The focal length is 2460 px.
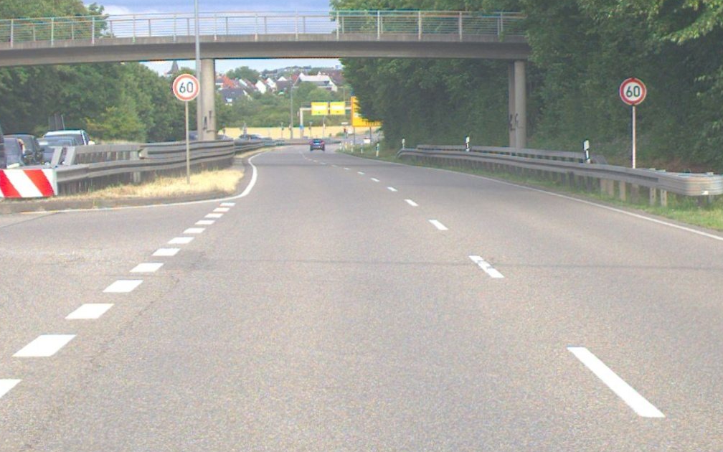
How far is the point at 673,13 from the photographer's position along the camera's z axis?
47523 mm

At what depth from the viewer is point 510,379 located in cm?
1489

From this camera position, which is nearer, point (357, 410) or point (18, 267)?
point (357, 410)

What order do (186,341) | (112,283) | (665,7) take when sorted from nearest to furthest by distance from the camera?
(186,341) < (112,283) < (665,7)

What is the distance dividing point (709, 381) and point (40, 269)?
12.6m

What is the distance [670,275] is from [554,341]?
319 inches

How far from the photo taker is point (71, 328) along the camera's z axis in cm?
1843

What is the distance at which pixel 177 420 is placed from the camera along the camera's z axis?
41.7 ft

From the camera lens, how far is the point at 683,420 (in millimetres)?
12896

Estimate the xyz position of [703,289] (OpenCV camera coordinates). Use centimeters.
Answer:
(318, 59, 2287)

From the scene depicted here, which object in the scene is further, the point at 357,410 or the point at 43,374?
the point at 43,374

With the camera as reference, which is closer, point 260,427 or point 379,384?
point 260,427

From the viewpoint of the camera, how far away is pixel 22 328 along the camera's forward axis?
18373mm

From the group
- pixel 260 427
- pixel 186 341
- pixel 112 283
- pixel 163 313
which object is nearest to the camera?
pixel 260 427

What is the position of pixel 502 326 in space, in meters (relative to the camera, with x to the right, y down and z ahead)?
(1.07, 0.76, 18.75)

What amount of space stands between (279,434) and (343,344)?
493 centimetres

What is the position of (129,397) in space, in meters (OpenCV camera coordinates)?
(-1.30, 0.96, 13.85)

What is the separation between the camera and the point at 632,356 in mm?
16332

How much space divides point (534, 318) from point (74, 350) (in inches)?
175

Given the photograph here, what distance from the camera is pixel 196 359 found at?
16015mm

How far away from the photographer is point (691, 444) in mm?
11901

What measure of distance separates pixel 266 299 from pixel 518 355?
5434mm

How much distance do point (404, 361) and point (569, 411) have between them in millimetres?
2833
